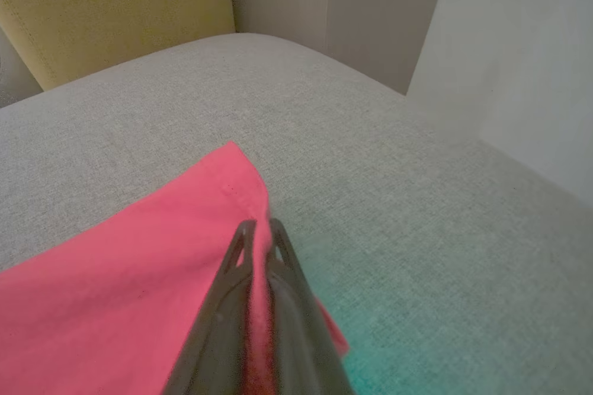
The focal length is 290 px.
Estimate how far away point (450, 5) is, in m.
0.44
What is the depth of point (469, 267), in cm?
13.2
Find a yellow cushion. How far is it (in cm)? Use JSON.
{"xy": [86, 18], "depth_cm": 34.6}
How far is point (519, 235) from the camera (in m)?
0.14
